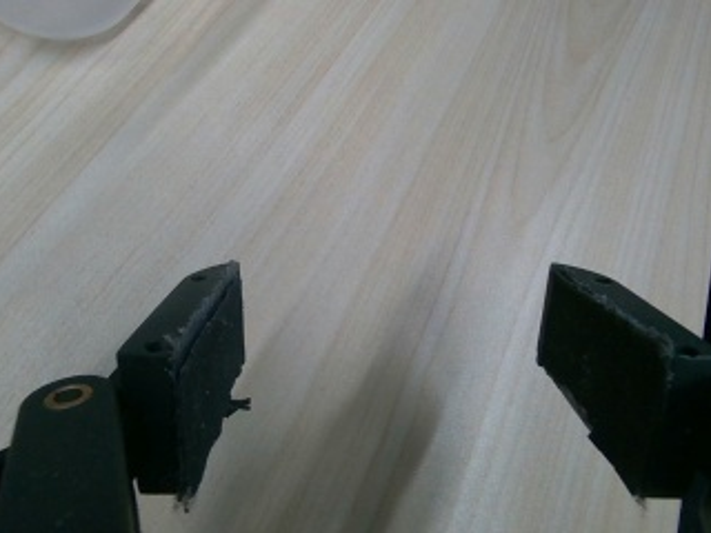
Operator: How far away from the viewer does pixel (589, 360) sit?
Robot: Approx. 8.2 cm.
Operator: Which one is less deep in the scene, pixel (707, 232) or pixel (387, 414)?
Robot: Pixel (387, 414).
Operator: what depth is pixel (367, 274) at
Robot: Approx. 14.2 cm.
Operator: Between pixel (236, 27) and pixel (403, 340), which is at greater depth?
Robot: Pixel (236, 27).
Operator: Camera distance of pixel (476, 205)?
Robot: Approx. 15.8 cm.
